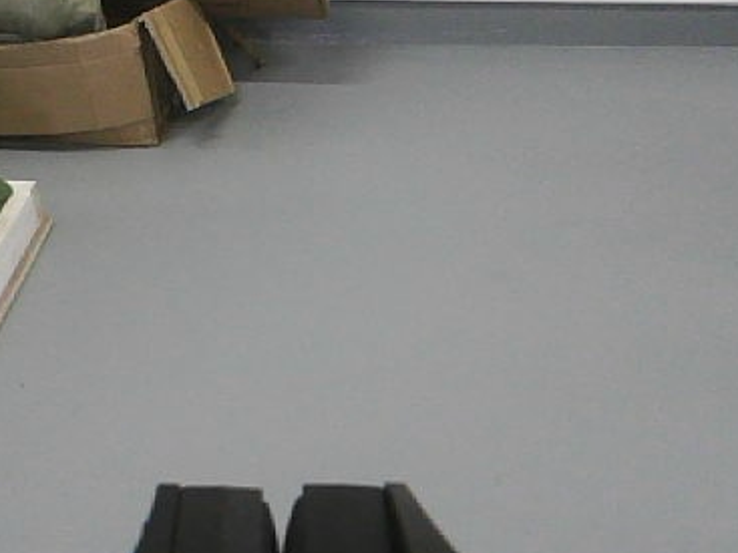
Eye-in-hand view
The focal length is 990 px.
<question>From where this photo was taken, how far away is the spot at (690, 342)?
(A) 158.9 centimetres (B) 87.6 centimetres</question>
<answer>A</answer>
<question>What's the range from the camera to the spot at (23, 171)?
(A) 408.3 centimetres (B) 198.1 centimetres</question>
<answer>B</answer>
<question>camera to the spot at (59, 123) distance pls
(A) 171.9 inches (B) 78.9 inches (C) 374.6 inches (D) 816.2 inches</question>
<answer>B</answer>
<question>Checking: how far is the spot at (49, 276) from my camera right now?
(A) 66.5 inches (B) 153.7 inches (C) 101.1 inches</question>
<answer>A</answer>
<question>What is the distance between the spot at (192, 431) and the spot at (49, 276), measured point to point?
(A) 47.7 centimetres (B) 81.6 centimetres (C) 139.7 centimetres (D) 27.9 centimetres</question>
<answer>A</answer>
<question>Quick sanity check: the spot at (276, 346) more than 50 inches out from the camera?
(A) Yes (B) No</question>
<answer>A</answer>
